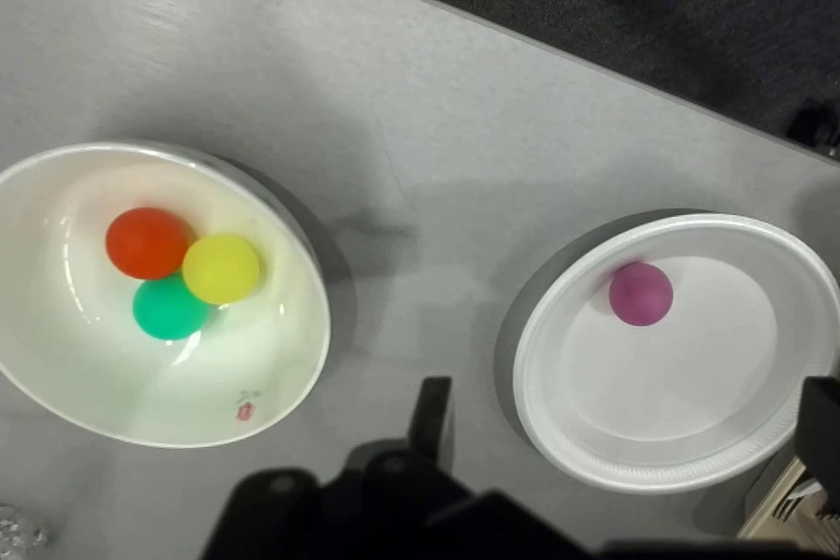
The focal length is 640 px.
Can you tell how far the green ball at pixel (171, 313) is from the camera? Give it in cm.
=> 36.2 cm
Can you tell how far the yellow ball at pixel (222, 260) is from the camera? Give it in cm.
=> 35.6 cm
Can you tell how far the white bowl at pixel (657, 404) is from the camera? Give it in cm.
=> 48.2 cm
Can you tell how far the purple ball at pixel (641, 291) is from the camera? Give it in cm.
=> 39.7 cm
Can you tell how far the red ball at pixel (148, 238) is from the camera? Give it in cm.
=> 34.0 cm
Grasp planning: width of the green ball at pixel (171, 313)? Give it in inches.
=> 1.5 in
